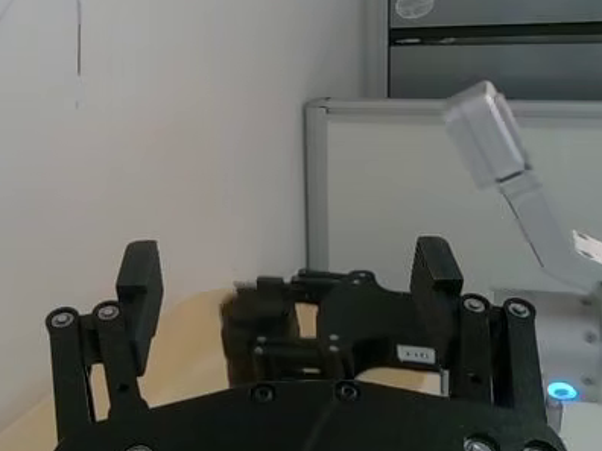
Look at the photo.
how far is it the surface at <386, 146> to the surface at <259, 117>
Use centimeters. Reply in plain English. Answer: Around 23.3 cm.
Could you figure out which of the surface at <377, 135> and the surface at <101, 158> is farther away? Reply in plain English. Answer: The surface at <377, 135> is the farther one.
The surface at <386, 146> closer than 150 cm to the lens? Reply YES or NO. Answer: YES.
